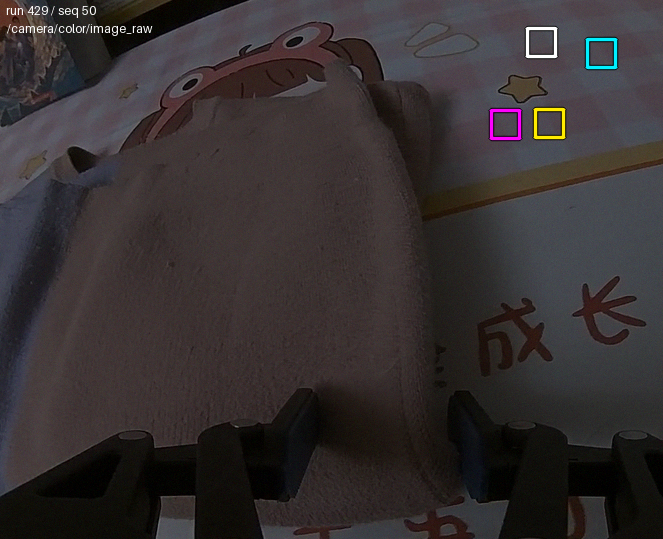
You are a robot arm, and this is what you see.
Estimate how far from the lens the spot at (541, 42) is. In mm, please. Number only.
264
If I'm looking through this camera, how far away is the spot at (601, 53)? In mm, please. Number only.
243
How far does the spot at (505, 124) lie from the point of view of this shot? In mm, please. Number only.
233
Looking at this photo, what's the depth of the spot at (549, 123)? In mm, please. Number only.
224
